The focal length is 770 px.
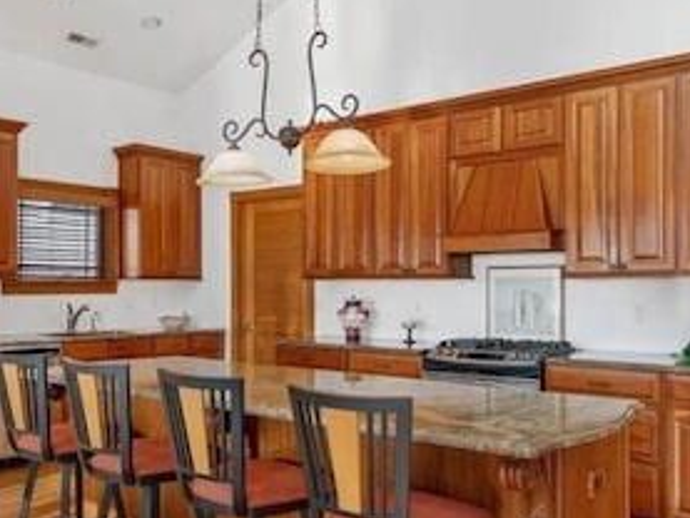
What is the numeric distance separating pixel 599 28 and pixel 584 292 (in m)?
1.62

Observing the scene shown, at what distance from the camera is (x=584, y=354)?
14.9 feet

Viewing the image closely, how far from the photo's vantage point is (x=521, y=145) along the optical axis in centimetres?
491

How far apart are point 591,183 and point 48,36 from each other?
424cm

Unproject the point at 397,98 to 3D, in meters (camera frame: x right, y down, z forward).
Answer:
(0.38, -1.18, 5.79)

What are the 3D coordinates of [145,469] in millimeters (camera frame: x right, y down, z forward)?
(-738, 780, 2766)

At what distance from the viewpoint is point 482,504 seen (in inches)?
91.9

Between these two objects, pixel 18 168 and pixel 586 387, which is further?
pixel 18 168

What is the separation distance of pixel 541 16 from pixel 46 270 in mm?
4300

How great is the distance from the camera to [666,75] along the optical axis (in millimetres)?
4317

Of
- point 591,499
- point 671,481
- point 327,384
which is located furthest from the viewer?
point 671,481

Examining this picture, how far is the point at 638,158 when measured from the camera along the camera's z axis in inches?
173

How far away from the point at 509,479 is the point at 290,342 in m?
3.92

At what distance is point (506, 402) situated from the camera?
2575mm

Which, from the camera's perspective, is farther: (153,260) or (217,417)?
(153,260)

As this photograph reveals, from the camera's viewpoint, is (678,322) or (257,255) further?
(257,255)

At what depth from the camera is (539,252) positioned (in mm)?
5030

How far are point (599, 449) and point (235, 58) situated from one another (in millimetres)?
5381

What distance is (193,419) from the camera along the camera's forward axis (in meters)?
2.43

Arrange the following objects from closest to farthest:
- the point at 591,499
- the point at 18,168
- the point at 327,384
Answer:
the point at 591,499
the point at 327,384
the point at 18,168

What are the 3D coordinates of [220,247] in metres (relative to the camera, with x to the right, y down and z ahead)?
(-1.15, -0.09, 7.02)

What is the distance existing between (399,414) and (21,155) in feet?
17.1

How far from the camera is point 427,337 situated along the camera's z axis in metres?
5.67
